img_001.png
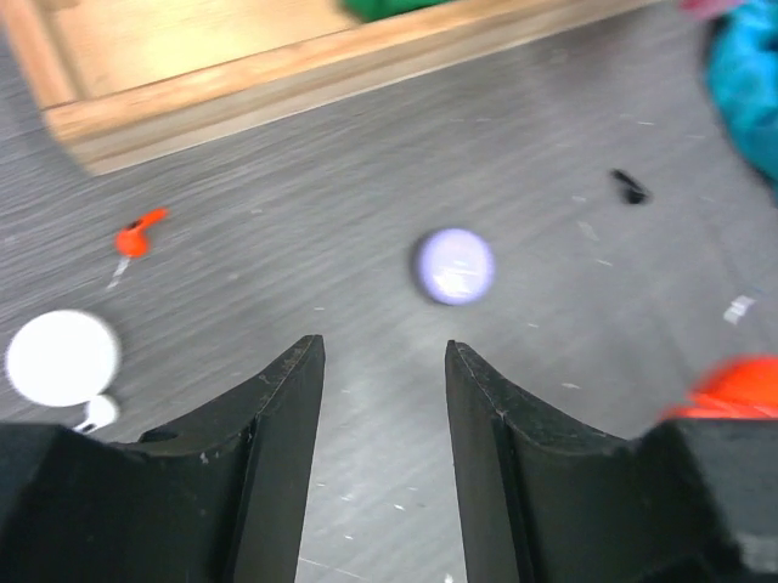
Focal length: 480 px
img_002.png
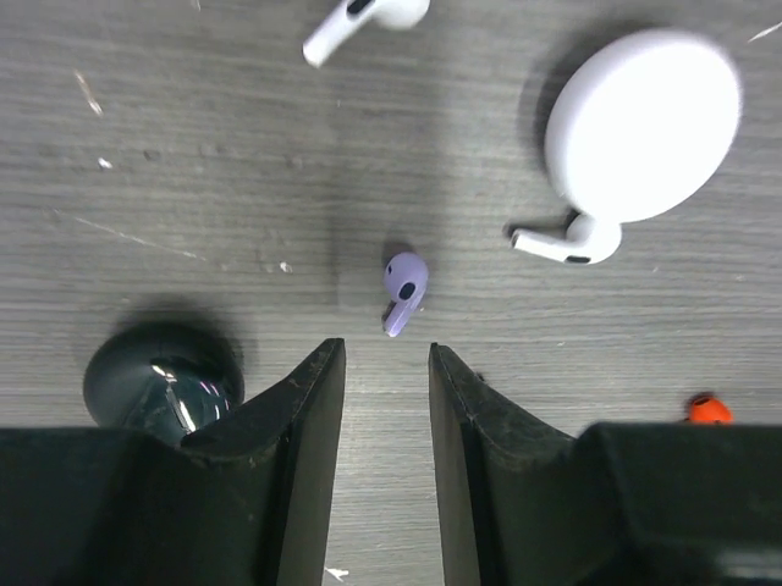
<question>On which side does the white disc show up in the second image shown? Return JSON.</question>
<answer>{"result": "right"}</answer>
